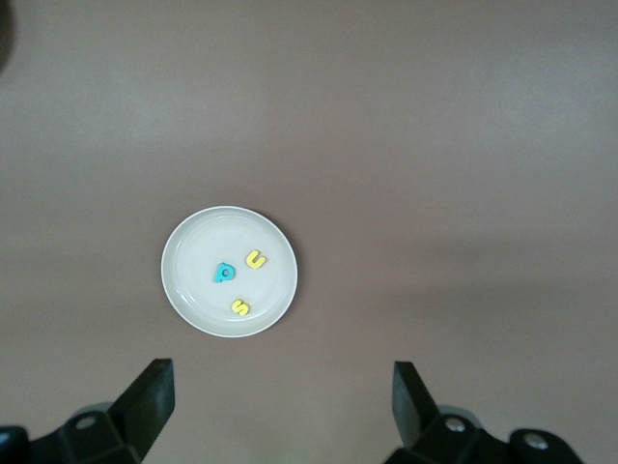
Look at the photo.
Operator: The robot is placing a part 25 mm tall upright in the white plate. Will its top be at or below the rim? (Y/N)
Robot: N.
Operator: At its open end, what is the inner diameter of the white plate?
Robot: 188 mm.
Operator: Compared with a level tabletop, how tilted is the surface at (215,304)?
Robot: 3°.
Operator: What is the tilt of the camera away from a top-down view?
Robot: 11°.
